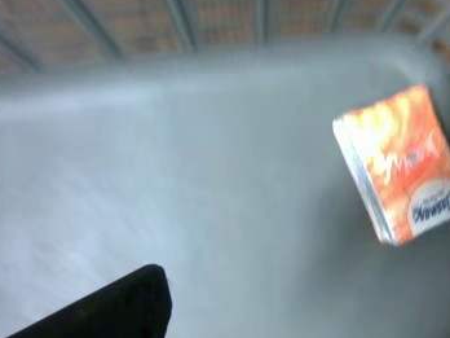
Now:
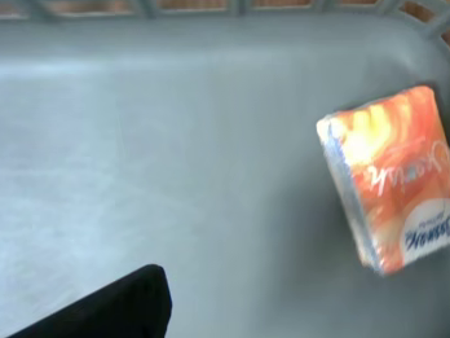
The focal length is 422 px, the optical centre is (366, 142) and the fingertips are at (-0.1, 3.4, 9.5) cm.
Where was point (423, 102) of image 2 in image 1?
[419, 100]
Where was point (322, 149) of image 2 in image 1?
[338, 145]
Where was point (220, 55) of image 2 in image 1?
[251, 77]
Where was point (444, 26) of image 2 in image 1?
[433, 34]
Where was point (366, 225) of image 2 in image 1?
[379, 205]
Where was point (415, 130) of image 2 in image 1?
[414, 123]
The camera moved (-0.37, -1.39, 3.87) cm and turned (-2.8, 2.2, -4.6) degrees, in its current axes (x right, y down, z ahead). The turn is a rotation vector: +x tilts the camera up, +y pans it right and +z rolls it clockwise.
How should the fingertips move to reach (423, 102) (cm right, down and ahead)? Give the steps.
Same point in image 1: (419, 100)
Lens distortion: small
With the camera's turn undone = (419, 100) rotated by (2.8, -2.2, 4.6) degrees = (407, 83)
Disparity in y = 83 - 102 = -19 px
Pixels from centre = 83 - 142 = -59 px
Depth = (focal length · move down - pixels from centre · move ahead) / disparity = (422 · (-1.39) - (-59) · 3.87) / (-19) = (-586.58 - (-228.33)) / (-19) = -358.25 / (-19) = 18.9 cm
Right of the camera = (x - centre x) · depth / focal length = (423 - 366) · 18.9 / 422 = 2.6 cm
Down from the camera = (y - centre y) · depth / focal length = (102 - 142) · 18.9 / 422 = -1.8 cm
From the fingertips = (right, down, depth) - fingertips = (2.6, -1.8, 18.9) - (-0.1, 3.4, 9.5) = (2.7, -5.2, 9.4) cm
Between the fingers? no
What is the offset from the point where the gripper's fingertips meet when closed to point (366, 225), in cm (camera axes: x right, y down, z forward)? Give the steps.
Same point in image 1: (379, 205)
Lens distortion: small
With the camera's turn undone = (379, 205) rotated by (2.8, -2.2, 4.6) degrees = (359, 184)
Disparity in y = 184 - 225 = -41 px
Pixels from centre = 184 - 142 = 42 px
Depth = (focal length · move down - pixels from centre · move ahead) / disparity = (422 · (-1.39) - 42 · 3.87) / (-41) = (-586.58 - 162.54) / (-41) = -749.12 / (-41) = 18.3 cm
Right of the camera = (x - centre x) · depth / focal length = (366 - 366) · 18.3 / 422 = 0.0 cm
Down from the camera = (y - centre y) · depth / focal length = (225 - 142) · 18.3 / 422 = 3.6 cm
From the fingertips = (right, down, depth) - fingertips = (0.0, 3.6, 18.3) - (-0.1, 3.4, 9.5) = (0.1, 0.2, 8.8) cm
Between the fingers? no
